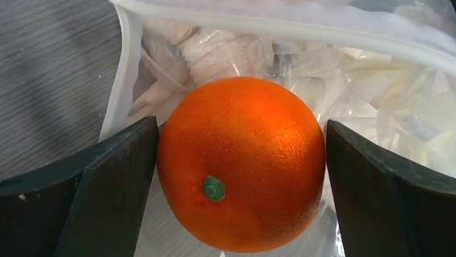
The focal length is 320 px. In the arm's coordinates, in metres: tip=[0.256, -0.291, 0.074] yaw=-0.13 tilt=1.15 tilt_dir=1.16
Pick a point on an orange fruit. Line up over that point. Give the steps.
Orange fruit: pixel (241, 152)
Where the gripper would land: (240, 125)
Offset right in the image ≈ -0.017 m
Offset up in the image ≈ -0.012 m
Image right, in the arm's axes = (cos(yaw), sin(yaw)) = (cos(-0.13), sin(-0.13)) = (0.992, -0.130)
Image up, in the arm's axes = (-sin(yaw), cos(yaw)) = (0.130, 0.992)
Move = offset right · image right + offset up · image up = -0.017 · (0.992, -0.130) + (-0.012) · (0.130, 0.992) = (-0.018, -0.010) m
Target = tip + move = (0.256, -0.291) + (-0.018, -0.010) = (0.238, -0.301) m
Distance to move = √((-0.018)² + (-0.010)²) = 0.021 m
Lined up already (within 0.02 m)? 0.021 ≥ 0.02, so no
